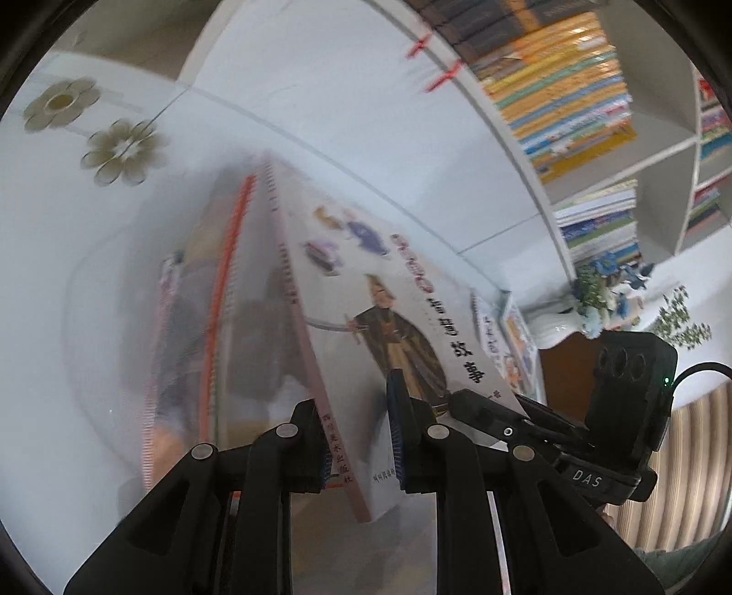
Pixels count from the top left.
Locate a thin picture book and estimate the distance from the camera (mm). <366, 298>, 164 mm
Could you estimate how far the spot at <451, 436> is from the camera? 75 mm
